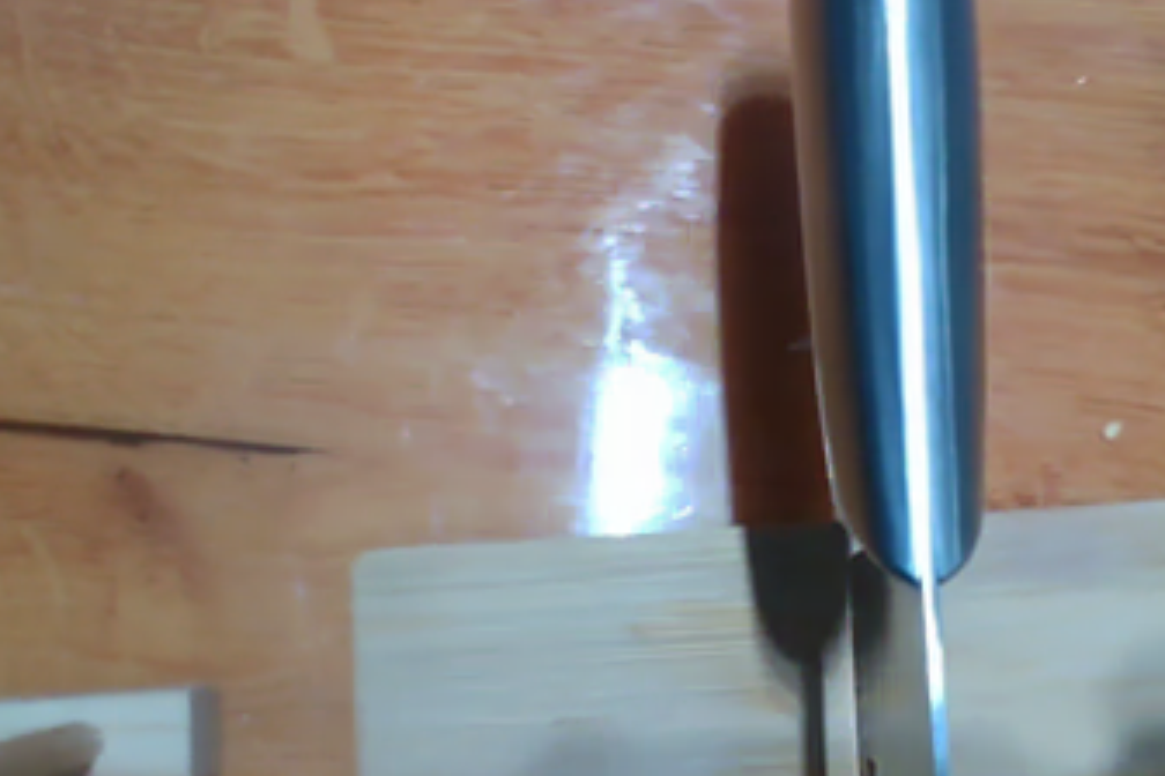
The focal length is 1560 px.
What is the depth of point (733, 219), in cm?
32.9
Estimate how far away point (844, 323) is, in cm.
17.9
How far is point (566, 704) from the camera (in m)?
0.308
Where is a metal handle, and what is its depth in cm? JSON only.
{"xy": [889, 240], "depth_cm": 17.5}
